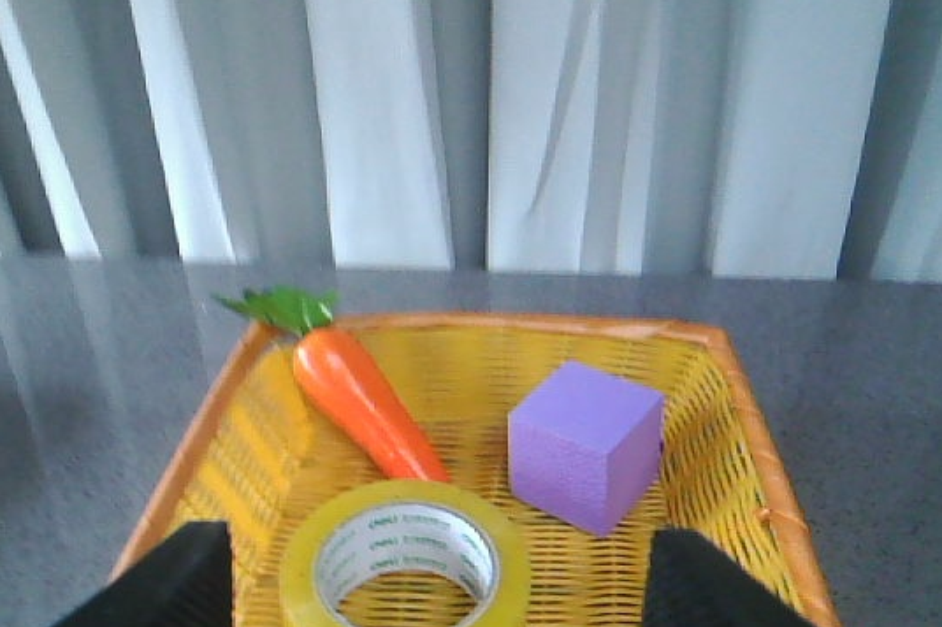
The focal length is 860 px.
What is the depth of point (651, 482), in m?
0.486
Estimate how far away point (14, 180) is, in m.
0.763
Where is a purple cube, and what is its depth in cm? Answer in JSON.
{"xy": [584, 432], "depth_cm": 43.7}
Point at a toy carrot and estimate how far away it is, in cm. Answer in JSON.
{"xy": [343, 380], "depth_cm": 48.9}
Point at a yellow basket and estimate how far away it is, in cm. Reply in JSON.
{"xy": [260, 459], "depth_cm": 45.0}
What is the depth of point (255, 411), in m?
0.461
